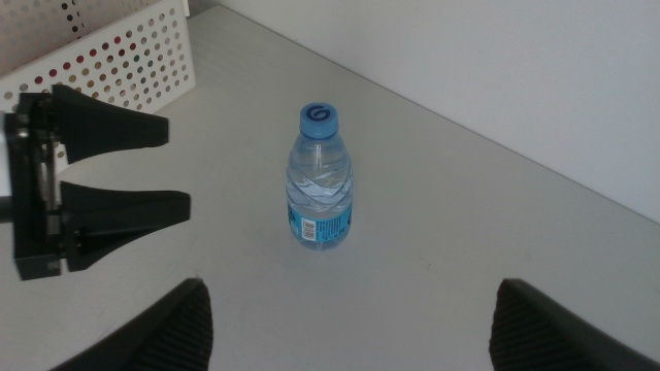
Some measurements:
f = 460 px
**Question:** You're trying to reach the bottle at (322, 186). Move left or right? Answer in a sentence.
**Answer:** I'm going with left.

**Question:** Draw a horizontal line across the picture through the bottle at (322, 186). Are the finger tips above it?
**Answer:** No.

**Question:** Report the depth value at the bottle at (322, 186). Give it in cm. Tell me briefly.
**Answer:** Depth: 41 cm.

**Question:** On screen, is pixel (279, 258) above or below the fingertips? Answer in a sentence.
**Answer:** In the picture, pixel (279, 258) is above the fingertips.

